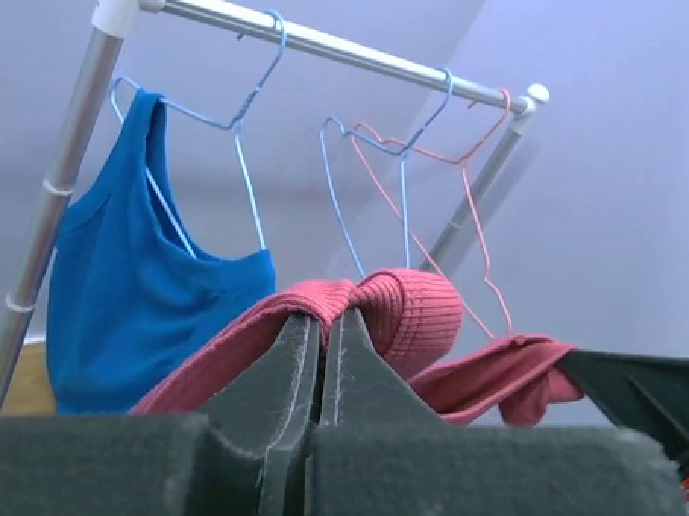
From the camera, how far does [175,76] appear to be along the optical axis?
0.67 meters

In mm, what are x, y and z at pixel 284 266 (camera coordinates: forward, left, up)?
(1049, 105, -14)

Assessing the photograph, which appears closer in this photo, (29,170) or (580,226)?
(29,170)

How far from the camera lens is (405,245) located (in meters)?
0.98

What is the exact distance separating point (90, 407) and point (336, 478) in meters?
0.69

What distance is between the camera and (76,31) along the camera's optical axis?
1.896 ft

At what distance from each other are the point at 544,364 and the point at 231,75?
539 millimetres

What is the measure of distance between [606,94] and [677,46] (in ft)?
0.32

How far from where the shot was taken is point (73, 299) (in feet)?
2.15

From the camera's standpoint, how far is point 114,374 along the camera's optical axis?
60.4cm

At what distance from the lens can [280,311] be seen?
14.1 cm

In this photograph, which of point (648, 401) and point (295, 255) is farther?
point (295, 255)

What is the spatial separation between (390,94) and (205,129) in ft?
1.00

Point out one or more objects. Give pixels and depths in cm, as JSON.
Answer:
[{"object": "rail", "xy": [324, 44], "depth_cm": 50.2}]

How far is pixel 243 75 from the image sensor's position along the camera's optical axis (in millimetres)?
724

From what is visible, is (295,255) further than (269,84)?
Yes

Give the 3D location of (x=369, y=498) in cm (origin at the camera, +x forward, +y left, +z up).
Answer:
(3.1, -0.1, -1.3)

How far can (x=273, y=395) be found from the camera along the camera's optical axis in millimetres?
88
